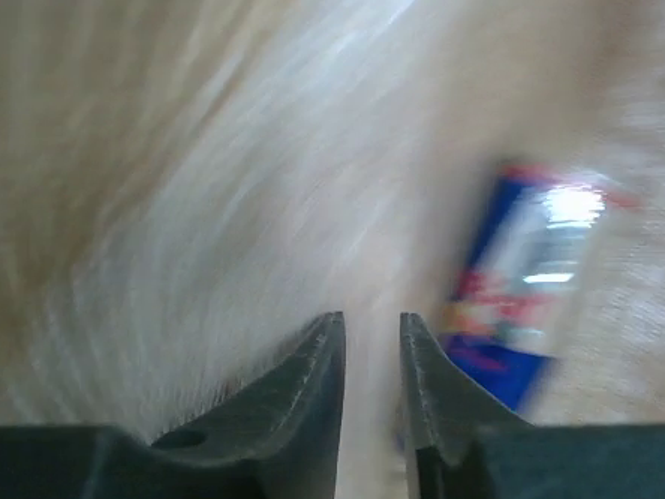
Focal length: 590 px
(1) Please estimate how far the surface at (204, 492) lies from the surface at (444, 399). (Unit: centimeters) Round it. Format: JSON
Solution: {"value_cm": 5}
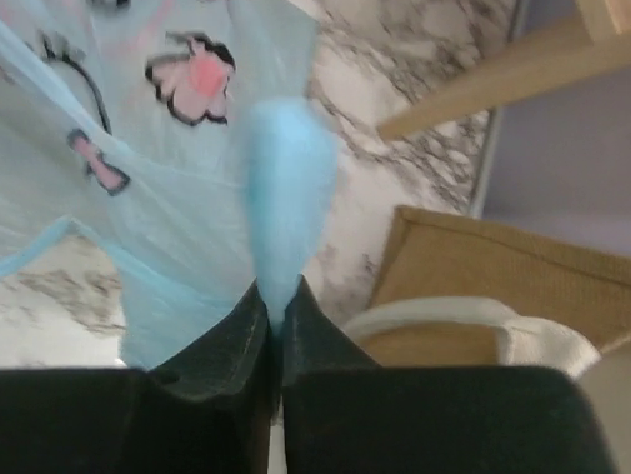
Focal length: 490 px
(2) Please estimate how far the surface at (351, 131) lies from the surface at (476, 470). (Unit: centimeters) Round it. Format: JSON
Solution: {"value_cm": 39}
